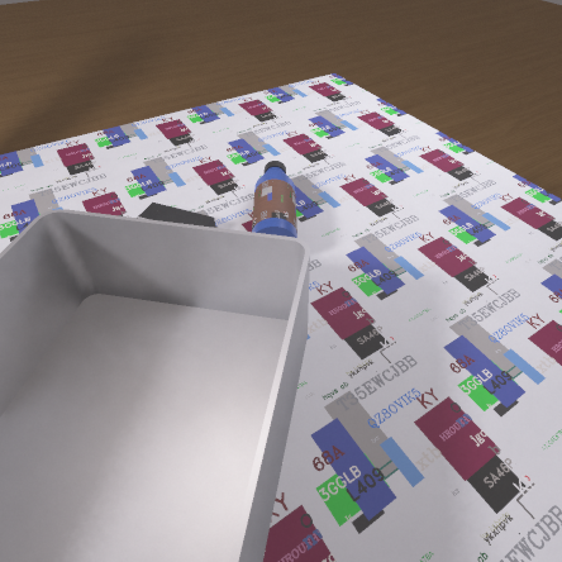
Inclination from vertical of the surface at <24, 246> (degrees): 1°
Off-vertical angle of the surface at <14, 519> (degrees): 90°
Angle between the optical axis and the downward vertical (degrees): 43°
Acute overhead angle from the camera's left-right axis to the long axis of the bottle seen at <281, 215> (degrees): 90°
